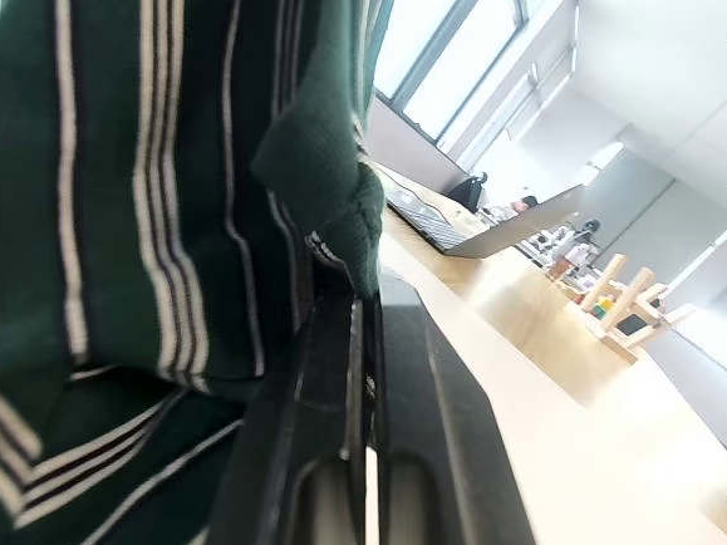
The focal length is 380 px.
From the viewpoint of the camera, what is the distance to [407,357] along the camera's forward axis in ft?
0.205

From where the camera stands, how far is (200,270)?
8.4 cm

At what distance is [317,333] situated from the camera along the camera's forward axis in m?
0.067

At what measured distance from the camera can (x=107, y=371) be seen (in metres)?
0.082

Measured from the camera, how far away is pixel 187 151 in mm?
80

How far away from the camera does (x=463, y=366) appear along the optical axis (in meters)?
0.065

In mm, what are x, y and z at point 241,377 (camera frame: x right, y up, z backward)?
(-29, -25, -91)

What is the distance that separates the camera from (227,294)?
8.9 cm

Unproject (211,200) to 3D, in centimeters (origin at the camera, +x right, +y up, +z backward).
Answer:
(-3.3, 1.6, -8.3)

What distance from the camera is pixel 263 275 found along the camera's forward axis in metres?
0.091

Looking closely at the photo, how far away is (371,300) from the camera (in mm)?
81

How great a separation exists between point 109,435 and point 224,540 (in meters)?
0.048

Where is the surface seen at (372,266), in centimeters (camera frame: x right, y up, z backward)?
(0.2, 0.1, -8.0)
